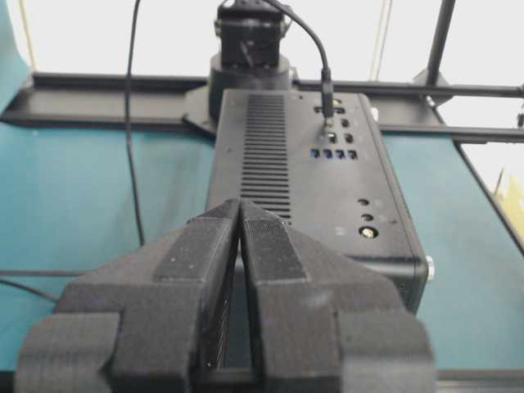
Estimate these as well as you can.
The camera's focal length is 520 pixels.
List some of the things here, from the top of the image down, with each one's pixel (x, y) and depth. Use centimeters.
1. black metal frame: [18, 113], 79.1 cm
2. black metal computer box: [339, 187], 31.9 cm

